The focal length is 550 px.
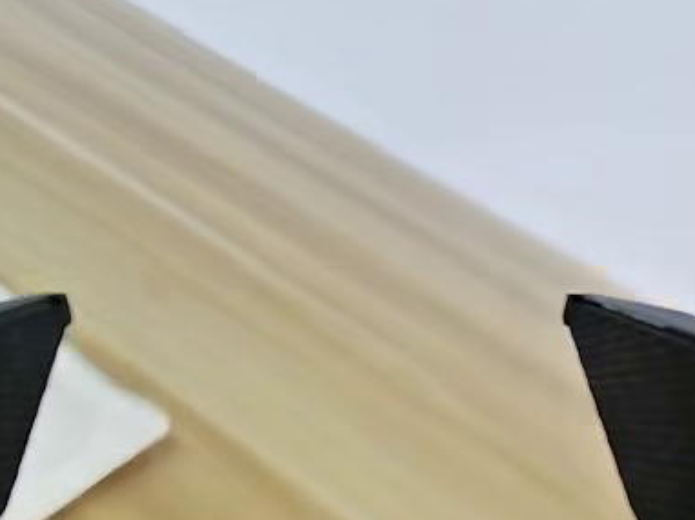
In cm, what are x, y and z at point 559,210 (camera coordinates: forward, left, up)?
(56.2, -19.9, 4.7)

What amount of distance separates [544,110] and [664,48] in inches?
3.84

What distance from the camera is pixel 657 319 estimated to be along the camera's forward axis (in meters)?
0.080

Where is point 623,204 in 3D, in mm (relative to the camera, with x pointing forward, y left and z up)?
(551, -250, 51)

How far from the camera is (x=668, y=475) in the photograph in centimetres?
7.5

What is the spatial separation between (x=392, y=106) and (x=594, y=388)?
1.614 feet

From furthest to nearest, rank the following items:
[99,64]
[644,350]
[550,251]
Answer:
[550,251] > [99,64] > [644,350]

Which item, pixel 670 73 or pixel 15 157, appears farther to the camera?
pixel 670 73

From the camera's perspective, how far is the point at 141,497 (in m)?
0.178

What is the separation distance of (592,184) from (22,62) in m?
0.490

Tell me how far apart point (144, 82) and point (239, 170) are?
122mm

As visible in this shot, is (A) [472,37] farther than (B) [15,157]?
Yes

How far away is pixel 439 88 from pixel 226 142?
22.6 cm

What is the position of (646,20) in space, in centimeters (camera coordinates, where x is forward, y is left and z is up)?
(49.5, -24.2, 19.6)

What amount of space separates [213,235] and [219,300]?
2.07 inches

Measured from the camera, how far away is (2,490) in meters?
0.071

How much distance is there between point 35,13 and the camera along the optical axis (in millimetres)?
429

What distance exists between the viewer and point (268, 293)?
30.4 centimetres

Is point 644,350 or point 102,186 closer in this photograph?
point 644,350

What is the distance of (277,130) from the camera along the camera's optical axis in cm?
49.3

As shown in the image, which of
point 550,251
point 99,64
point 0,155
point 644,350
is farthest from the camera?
point 550,251

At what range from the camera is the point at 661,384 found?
77 millimetres

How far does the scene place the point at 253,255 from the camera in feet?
1.060
